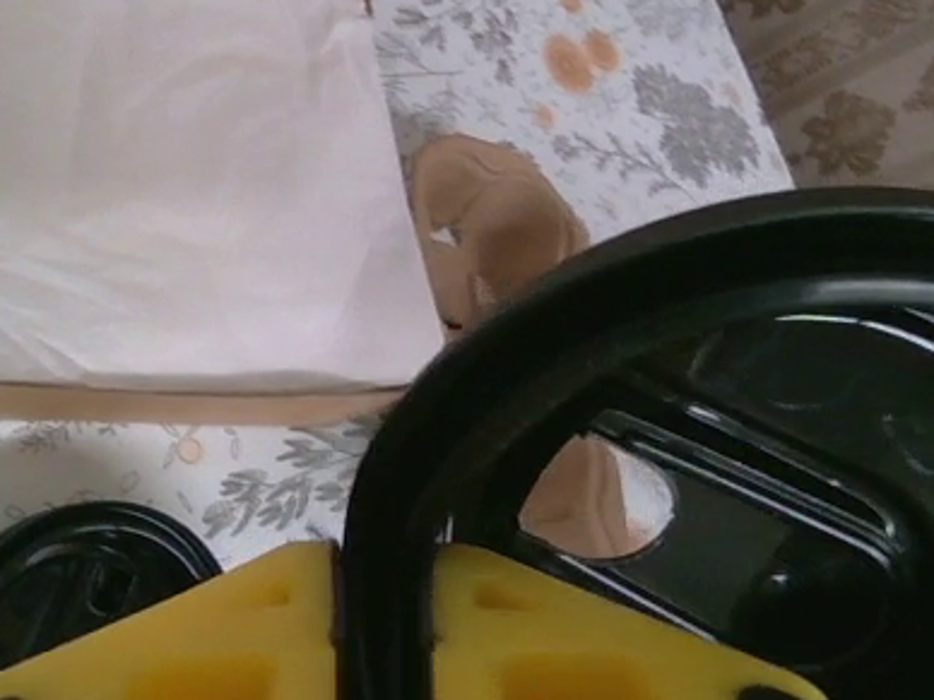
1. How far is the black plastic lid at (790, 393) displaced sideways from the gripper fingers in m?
0.043 metres right
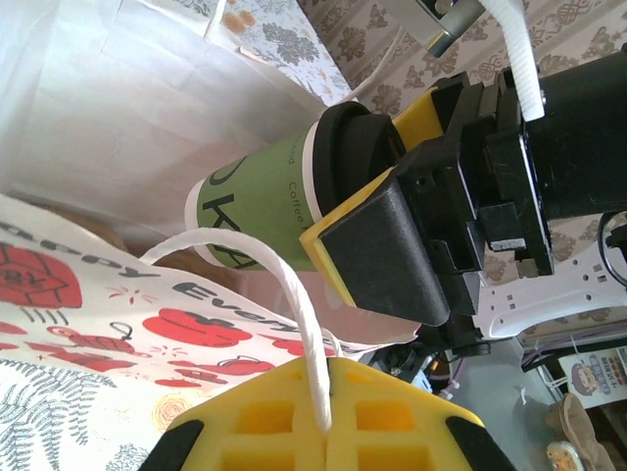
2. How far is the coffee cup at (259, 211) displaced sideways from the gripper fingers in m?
0.031 metres left
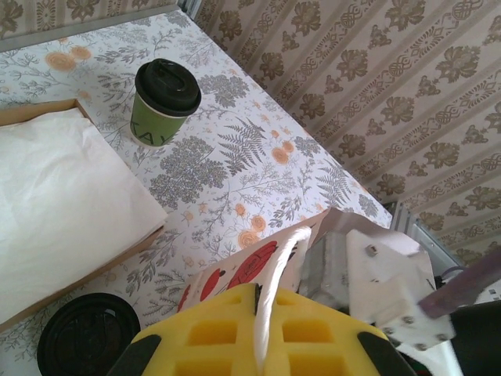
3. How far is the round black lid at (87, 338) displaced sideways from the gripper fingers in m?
0.169 metres left
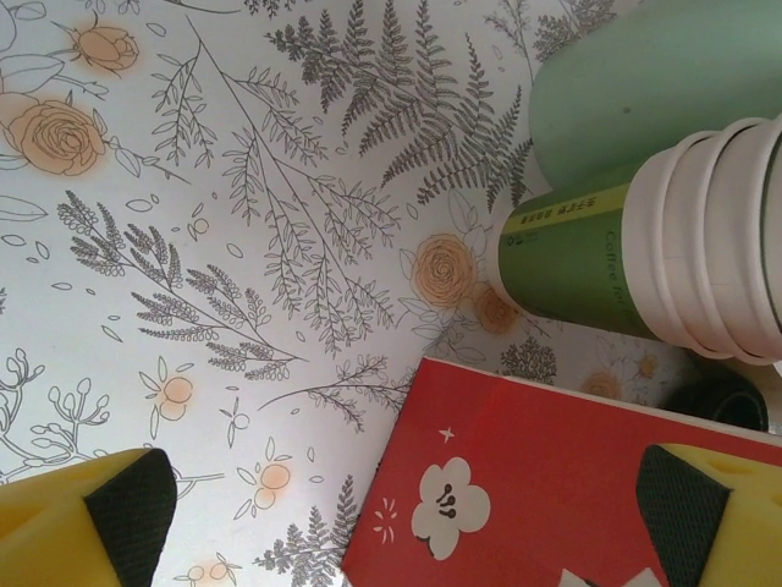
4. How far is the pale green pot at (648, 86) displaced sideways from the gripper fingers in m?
0.114 metres right
